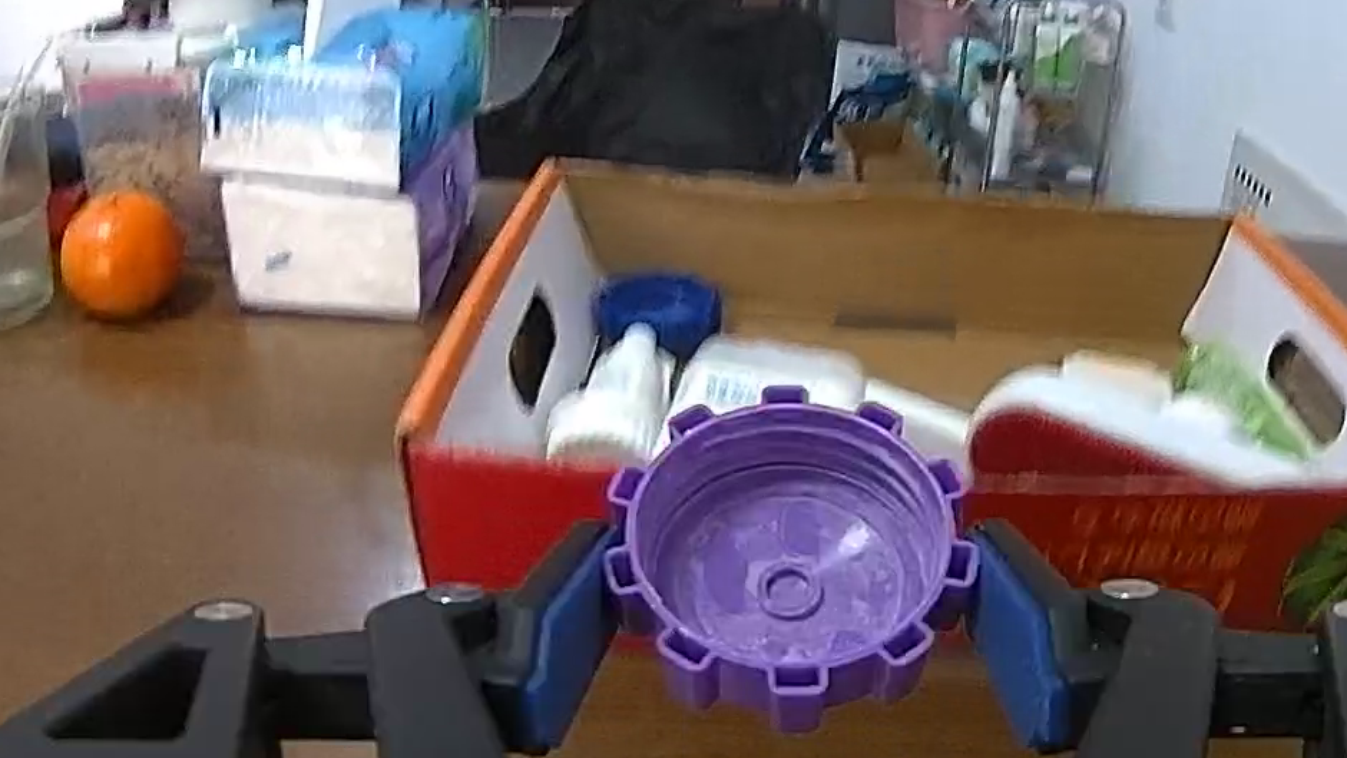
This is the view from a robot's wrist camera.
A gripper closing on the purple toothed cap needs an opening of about 4.8 centimetres.
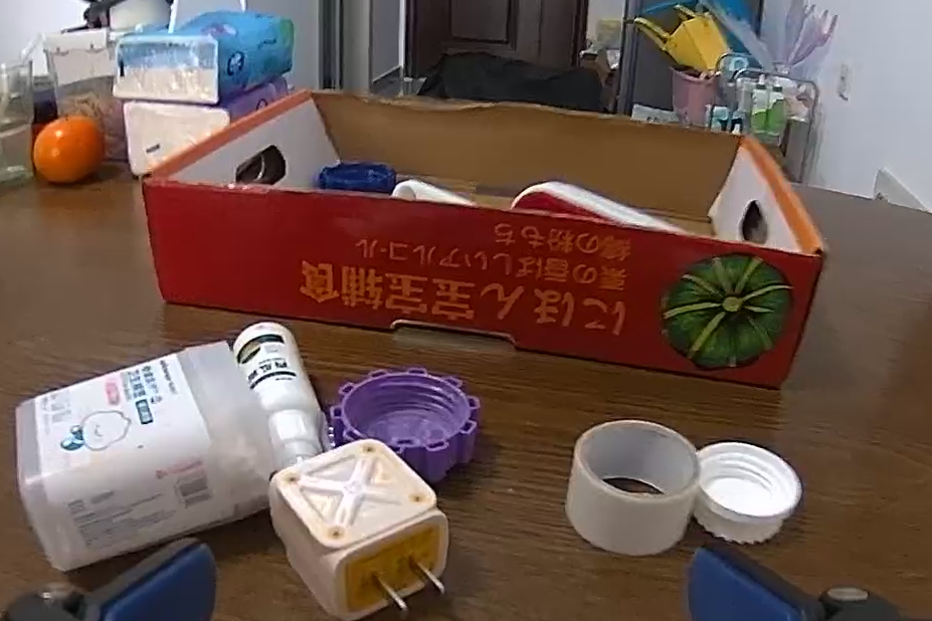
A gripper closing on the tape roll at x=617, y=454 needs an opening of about 4.2 centimetres.
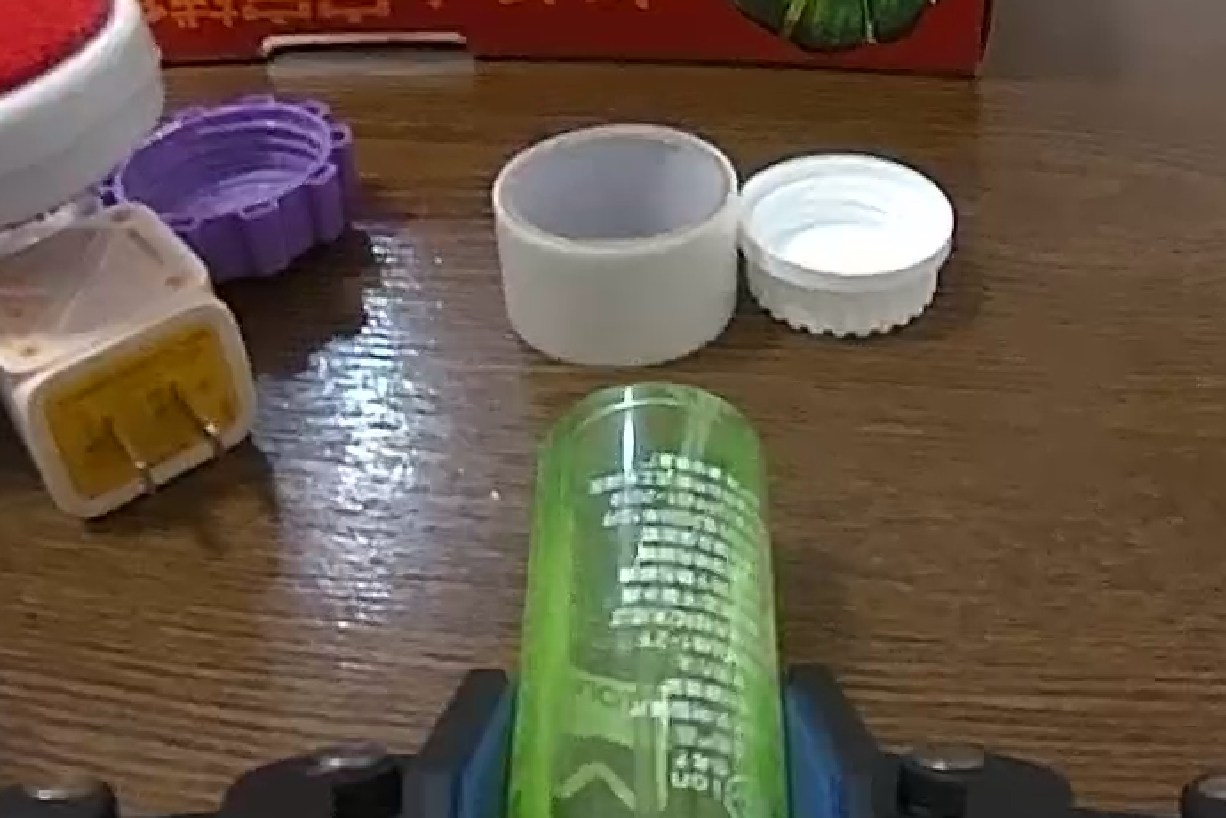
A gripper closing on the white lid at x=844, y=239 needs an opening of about 3.9 centimetres.
